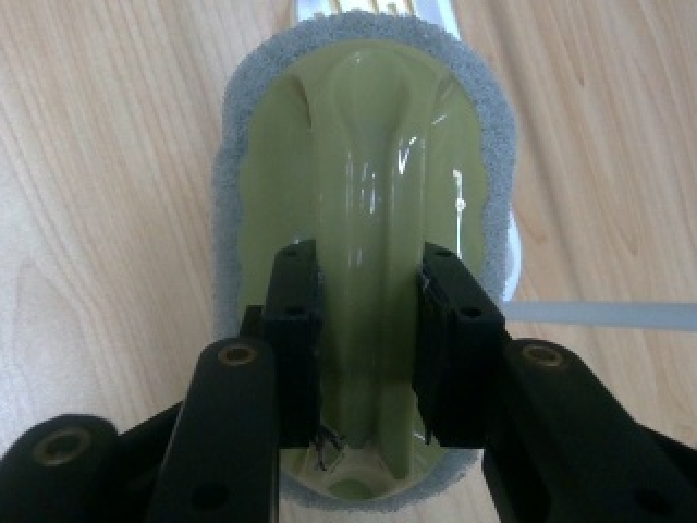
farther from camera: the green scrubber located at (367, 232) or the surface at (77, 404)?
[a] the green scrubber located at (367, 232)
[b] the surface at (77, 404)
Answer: b
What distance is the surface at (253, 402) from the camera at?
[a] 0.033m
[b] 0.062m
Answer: b
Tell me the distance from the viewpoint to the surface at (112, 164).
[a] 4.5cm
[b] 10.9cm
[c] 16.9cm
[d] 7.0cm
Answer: c
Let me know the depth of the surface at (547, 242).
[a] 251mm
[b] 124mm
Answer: a
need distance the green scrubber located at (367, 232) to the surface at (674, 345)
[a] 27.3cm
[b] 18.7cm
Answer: a
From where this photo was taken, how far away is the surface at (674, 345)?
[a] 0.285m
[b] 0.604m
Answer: a
